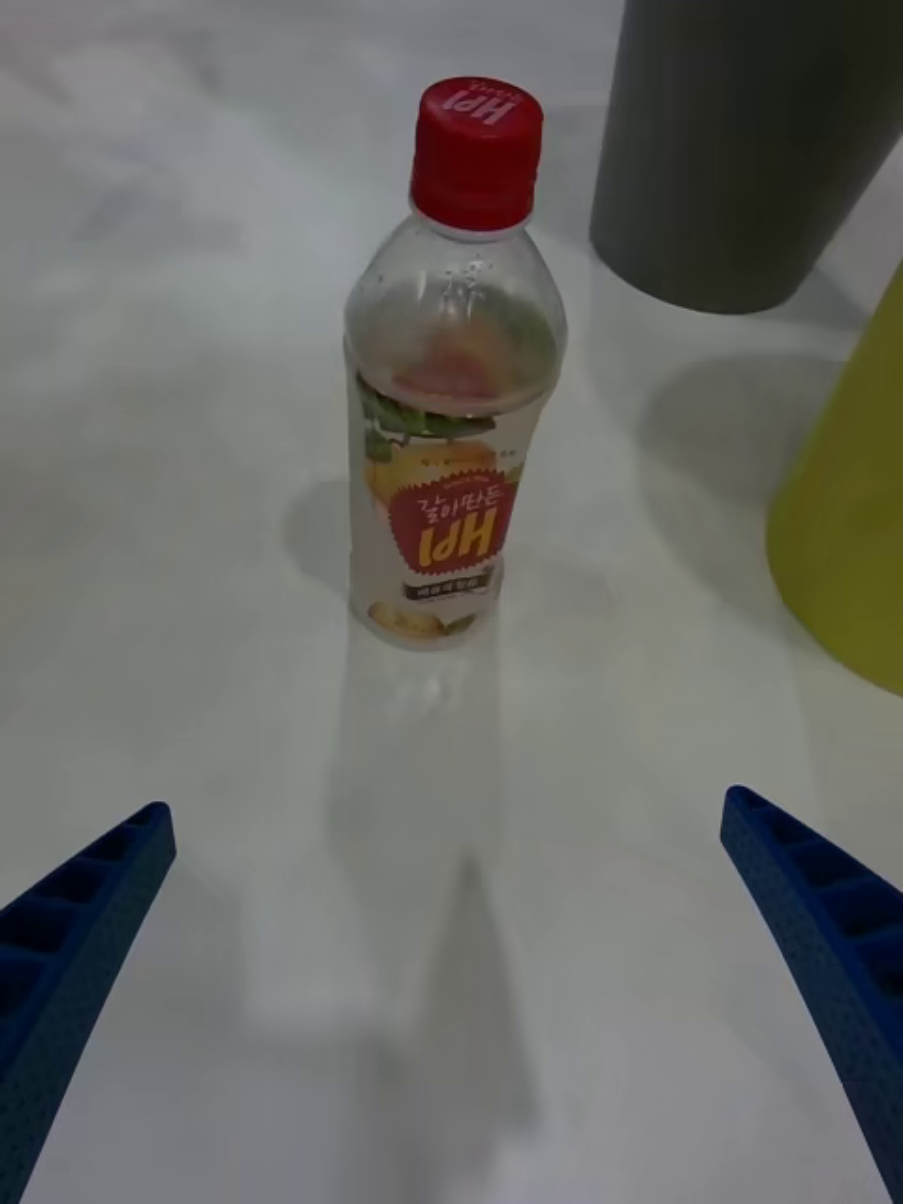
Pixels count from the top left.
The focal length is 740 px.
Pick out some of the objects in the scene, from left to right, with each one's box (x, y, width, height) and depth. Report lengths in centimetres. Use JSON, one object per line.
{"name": "plastic bottle", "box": [346, 77, 220, 570], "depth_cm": 19.7}
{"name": "gray cup", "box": [591, 0, 312, 312], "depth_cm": 39.1}
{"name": "yellow cup", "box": [766, 265, 137, 429], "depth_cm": 32.2}

